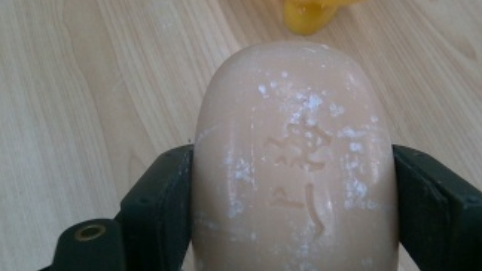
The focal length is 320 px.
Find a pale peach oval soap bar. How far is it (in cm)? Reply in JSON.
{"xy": [295, 207], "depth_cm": 7.3}
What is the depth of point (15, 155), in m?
0.174
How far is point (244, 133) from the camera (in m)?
0.079
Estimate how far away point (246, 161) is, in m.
0.077
